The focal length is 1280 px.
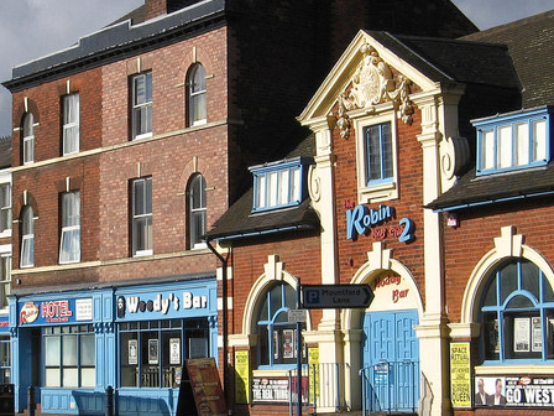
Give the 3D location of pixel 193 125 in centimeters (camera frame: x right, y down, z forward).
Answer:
(-221, -218, 3372)

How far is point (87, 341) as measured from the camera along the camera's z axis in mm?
37314

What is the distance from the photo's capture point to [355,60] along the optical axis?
28.4 m

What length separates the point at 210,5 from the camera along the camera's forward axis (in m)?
32.9

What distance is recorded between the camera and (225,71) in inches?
1281

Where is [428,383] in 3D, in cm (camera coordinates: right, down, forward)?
(307, 355, 2621)

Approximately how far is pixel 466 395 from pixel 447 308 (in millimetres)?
1787

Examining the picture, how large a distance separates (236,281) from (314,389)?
3917mm

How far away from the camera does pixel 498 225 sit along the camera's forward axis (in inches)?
981

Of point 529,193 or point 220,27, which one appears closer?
point 529,193

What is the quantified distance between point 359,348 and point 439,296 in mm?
3345

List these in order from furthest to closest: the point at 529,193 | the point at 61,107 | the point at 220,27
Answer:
the point at 61,107 → the point at 220,27 → the point at 529,193

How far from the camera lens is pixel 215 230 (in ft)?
104

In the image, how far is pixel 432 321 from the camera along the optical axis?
26147mm

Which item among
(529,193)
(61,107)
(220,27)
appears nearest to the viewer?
(529,193)

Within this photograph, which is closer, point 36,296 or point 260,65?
point 260,65

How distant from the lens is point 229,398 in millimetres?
31556

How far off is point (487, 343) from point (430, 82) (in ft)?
17.7

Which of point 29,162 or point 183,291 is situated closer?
point 183,291

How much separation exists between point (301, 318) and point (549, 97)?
783 cm

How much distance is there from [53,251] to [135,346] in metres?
4.96

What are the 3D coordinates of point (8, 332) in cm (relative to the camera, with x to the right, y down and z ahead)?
(-888, 411, 4187)

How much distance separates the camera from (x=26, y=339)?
39921 mm
